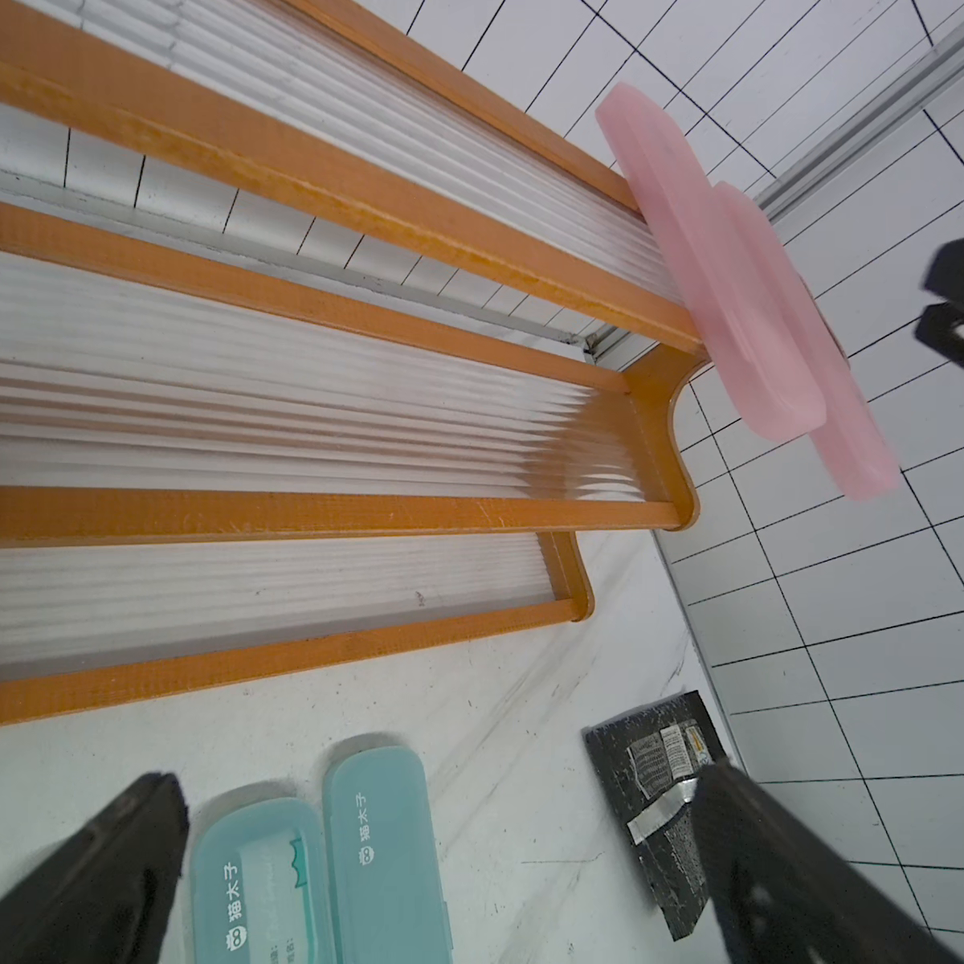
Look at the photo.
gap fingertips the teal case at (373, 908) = 0.325 m
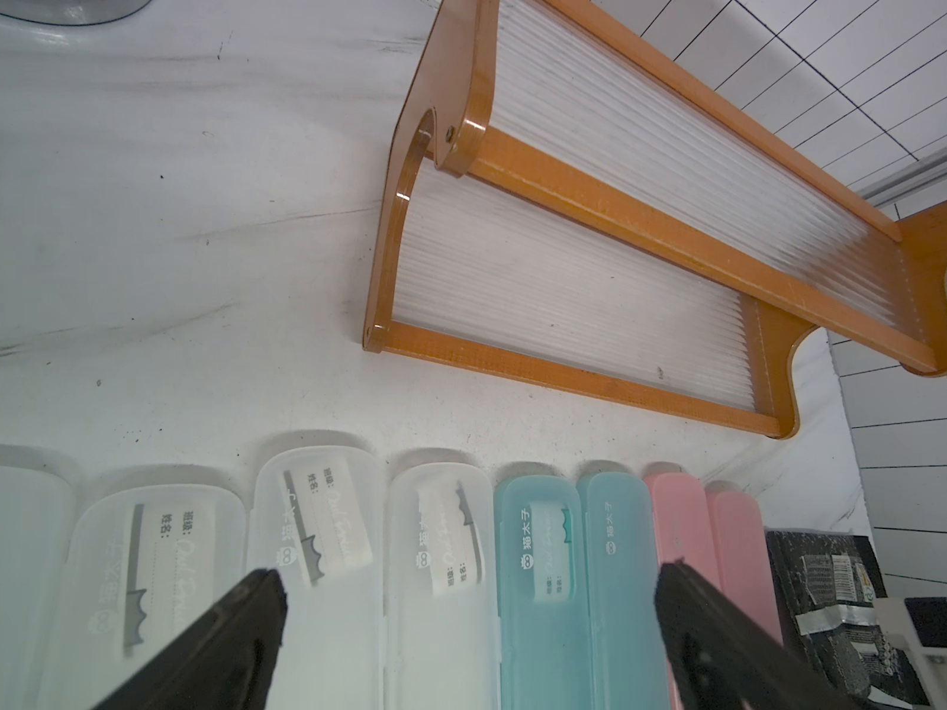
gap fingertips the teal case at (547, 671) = 0.253 m
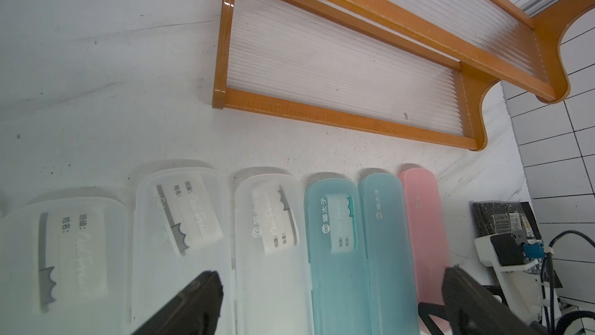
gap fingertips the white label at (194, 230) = 0.187 m
